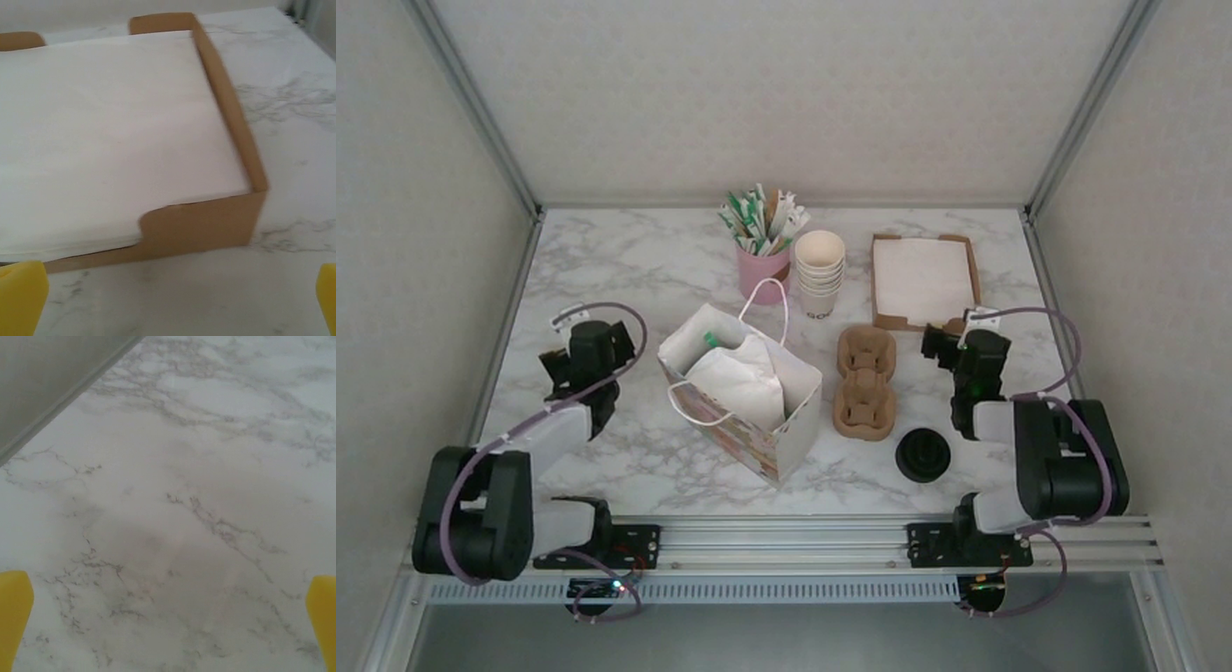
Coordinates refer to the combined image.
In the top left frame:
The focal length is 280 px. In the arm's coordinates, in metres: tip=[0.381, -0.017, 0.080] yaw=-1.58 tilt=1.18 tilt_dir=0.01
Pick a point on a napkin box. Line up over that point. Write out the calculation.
Napkin box: pixel (201, 224)
Spot straight below the gripper: (187, 324)
Error right in the image: about 0.009 m
Error up in the image: about 0.038 m
Image right, in the arm's axes = (cos(yaw), sin(yaw)) = (cos(-1.58), sin(-1.58)) = (-0.009, -1.000)
Image up, in the arm's axes = (-sin(yaw), cos(yaw)) = (1.000, -0.009)
Move = error right * image right + error up * image up = 0.009 * (-0.009, -1.000) + 0.038 * (1.000, -0.009) = (0.038, -0.009) m
New position = tip + move = (0.381, -0.017) + (0.038, -0.009) = (0.419, -0.026) m
Distance to move = sqrt(0.038^2 + (-0.009)^2) = 0.039 m
Lined up to begin with (within 0.02 m)? 0.039 >= 0.02, so no
